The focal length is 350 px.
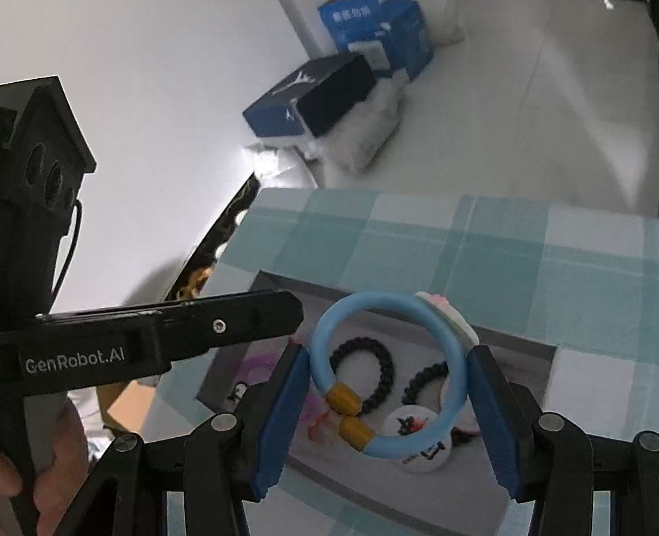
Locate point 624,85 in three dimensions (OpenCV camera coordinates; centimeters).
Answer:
(92.2, -60.0, 72.9)

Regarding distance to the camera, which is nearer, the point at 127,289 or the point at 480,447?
the point at 480,447

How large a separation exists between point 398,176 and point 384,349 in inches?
30.34

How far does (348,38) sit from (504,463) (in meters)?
1.38

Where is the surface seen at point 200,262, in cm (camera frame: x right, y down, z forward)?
(-39.6, -1.6, 103.0)

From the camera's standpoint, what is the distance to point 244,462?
70 mm

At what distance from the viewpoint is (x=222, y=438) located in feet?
0.24

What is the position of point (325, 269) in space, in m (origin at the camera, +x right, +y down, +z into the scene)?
(-0.003, 0.001, 0.283)

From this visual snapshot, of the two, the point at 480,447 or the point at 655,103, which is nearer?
the point at 480,447

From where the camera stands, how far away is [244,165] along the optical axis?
1083mm

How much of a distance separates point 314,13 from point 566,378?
1391 mm

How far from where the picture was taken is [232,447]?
73mm

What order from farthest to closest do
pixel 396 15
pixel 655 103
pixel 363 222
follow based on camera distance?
pixel 396 15, pixel 655 103, pixel 363 222

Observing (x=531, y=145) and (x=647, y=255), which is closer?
(x=647, y=255)

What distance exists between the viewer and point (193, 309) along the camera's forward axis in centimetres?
12.0

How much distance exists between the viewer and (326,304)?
22.6 centimetres

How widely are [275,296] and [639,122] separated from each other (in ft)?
3.58

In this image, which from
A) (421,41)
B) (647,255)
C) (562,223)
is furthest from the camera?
(421,41)

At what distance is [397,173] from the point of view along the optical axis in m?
0.92

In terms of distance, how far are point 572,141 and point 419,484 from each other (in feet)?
3.04

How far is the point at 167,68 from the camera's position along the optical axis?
2.614 ft

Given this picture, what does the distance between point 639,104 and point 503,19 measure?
89.1 centimetres

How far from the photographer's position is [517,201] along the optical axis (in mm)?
232
